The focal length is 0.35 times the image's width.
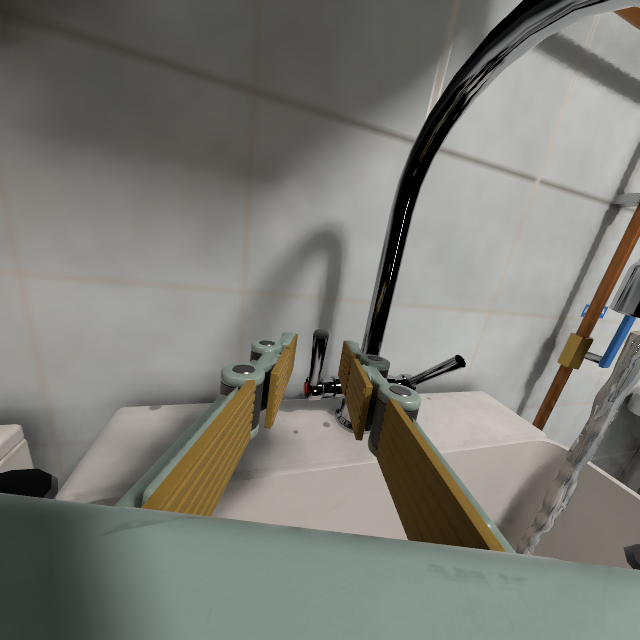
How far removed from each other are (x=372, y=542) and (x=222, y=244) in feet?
0.970

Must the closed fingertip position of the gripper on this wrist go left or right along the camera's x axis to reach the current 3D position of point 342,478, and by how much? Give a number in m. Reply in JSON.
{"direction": "right", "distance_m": 0.025}

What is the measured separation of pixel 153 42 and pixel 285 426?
1.265ft

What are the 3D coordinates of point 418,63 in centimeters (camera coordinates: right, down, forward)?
(10.7, -27.8, 27.1)

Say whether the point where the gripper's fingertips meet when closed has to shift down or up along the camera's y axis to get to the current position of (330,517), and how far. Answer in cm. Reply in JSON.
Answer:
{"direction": "down", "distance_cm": 17.9}

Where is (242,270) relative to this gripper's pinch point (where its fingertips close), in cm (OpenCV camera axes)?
(-8.9, -9.2, 9.5)

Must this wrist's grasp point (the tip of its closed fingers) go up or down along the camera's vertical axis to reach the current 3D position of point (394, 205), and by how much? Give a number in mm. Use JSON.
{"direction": "up", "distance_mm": 147}

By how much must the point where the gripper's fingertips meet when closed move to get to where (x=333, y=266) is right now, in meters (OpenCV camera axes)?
(0.019, -0.103, 0.123)

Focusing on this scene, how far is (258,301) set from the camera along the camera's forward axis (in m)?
0.309

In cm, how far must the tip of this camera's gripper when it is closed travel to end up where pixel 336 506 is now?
18.1

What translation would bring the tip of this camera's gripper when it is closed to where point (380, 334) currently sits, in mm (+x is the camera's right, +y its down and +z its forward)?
(69, -18, 82)

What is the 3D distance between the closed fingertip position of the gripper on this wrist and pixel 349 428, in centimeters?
14.6

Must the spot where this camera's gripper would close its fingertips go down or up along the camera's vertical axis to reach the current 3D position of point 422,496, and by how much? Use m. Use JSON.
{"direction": "down", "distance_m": 0.021}

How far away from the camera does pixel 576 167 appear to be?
370 mm

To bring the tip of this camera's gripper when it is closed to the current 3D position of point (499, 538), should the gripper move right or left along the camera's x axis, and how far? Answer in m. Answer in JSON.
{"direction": "right", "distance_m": 0.048}

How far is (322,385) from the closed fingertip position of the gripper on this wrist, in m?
0.094

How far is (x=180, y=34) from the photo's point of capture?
215mm

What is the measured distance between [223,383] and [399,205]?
0.223 metres

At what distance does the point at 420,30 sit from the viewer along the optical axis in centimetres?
26.1

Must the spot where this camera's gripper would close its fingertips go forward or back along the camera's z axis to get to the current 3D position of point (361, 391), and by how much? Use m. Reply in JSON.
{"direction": "back", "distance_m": 0.061}
